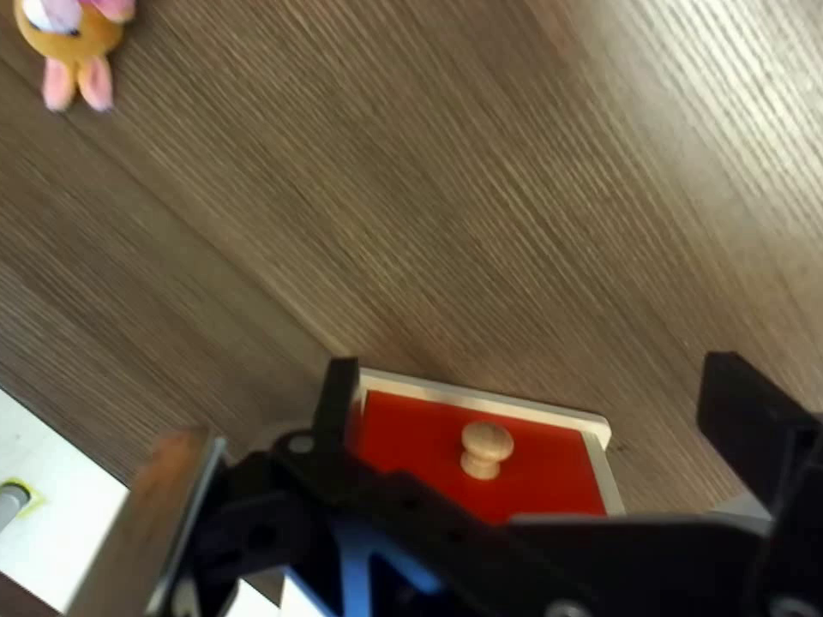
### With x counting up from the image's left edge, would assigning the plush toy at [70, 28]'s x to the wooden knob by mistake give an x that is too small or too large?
too small

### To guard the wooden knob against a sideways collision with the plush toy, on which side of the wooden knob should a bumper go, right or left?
left

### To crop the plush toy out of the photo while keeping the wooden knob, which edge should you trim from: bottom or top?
top

